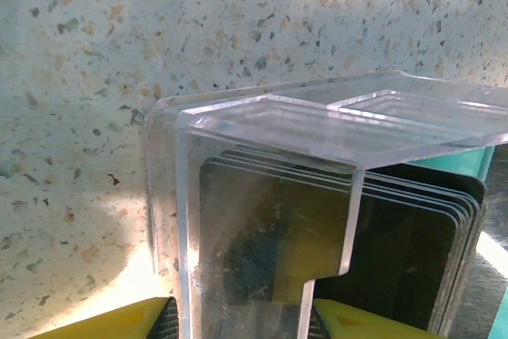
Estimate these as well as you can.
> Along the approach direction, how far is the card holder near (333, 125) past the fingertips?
0.016 meters
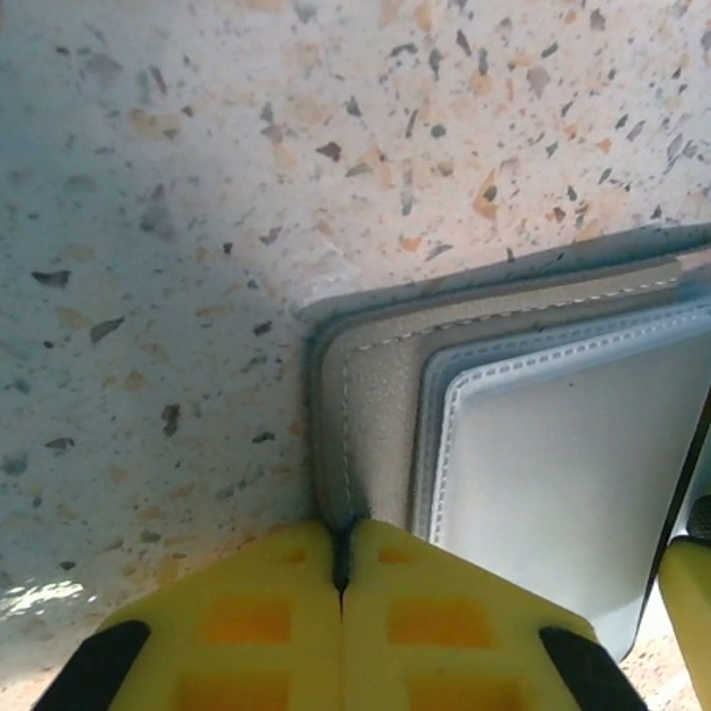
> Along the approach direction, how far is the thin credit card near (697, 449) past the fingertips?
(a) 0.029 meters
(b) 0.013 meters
a
